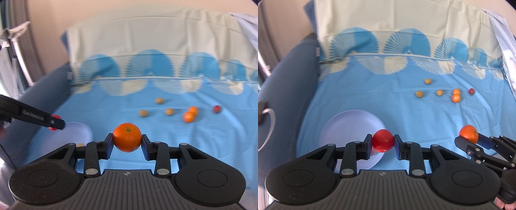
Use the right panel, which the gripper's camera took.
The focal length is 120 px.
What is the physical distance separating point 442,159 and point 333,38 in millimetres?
621

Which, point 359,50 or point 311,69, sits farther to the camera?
point 359,50

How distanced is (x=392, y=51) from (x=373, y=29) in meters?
0.155

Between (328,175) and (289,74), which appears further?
(289,74)

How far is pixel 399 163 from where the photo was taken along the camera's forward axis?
304 millimetres

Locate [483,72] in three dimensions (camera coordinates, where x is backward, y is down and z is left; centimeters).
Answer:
(-57.4, -23.5, -66.9)

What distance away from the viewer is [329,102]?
0.423 m

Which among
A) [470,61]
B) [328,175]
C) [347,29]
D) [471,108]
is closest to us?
[328,175]

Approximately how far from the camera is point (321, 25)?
0.430 m

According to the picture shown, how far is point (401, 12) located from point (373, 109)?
49.1 cm

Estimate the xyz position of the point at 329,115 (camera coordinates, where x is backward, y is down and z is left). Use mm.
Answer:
(-391, 28, 190)

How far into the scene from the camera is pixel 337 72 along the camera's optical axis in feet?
1.682

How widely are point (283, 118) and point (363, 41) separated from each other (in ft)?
1.603

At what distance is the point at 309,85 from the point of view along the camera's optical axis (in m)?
0.425

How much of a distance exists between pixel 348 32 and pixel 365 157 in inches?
22.88

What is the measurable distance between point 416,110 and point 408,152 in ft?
1.073

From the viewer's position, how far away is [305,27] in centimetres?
54.6

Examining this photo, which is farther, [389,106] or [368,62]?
[368,62]

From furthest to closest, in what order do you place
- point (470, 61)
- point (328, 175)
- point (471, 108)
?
point (470, 61) > point (471, 108) > point (328, 175)

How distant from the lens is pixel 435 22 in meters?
0.487

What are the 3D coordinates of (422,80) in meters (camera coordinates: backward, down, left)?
(-0.510, -0.124, -0.175)

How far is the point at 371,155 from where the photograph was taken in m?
0.311

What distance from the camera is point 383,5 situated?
0.419 meters
